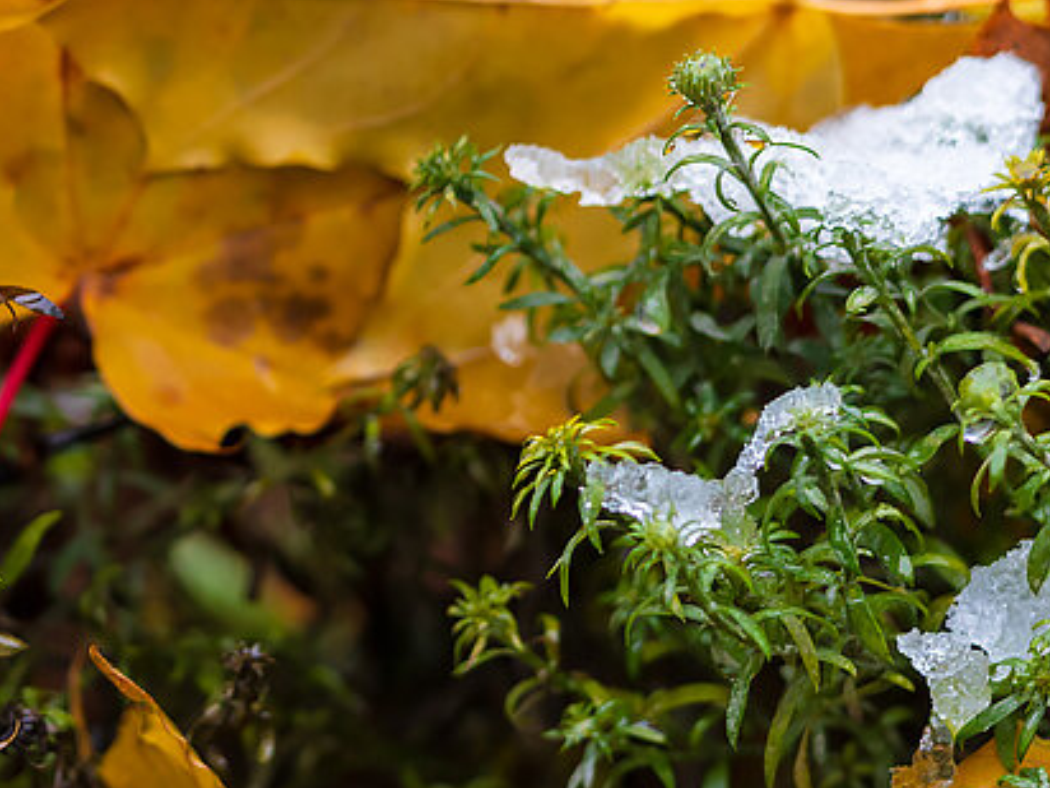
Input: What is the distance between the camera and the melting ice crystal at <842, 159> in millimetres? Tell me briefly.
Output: Approximately 266 millimetres.
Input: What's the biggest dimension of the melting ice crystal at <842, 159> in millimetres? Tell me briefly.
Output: Roughly 49 millimetres at its longest.
